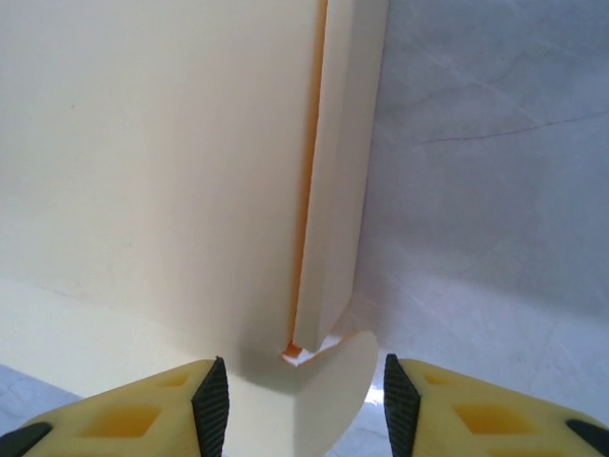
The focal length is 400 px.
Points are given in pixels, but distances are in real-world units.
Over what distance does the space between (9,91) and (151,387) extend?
96mm

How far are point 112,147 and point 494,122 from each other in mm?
100

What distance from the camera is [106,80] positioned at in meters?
0.098

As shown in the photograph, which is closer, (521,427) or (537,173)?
(521,427)

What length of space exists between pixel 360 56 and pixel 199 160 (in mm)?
43

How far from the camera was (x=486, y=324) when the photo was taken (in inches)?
4.54

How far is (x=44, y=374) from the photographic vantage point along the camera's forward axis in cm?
13.2

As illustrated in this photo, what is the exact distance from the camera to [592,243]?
4.03 inches

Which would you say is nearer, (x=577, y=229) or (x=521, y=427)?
(x=521, y=427)

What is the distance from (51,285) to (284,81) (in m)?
0.094

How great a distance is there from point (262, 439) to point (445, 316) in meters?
0.062

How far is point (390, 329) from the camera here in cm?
12.6

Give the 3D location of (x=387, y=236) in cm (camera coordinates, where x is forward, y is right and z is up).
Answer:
(12.2, 2.5, -0.2)

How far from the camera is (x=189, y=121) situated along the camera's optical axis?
0.090 m

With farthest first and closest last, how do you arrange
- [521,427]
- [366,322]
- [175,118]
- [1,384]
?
[1,384], [366,322], [175,118], [521,427]

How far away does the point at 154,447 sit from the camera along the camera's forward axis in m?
0.056

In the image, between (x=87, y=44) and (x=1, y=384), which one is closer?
(x=87, y=44)

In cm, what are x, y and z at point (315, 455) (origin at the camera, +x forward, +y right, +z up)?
(10.6, 0.3, -6.1)

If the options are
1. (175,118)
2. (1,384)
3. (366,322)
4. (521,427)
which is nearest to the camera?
(521,427)

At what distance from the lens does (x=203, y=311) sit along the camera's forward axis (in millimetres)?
97

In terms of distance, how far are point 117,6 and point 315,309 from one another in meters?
0.085

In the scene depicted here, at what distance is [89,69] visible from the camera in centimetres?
10.0

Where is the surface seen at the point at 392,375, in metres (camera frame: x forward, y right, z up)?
(0.084, 0.018, -0.031)
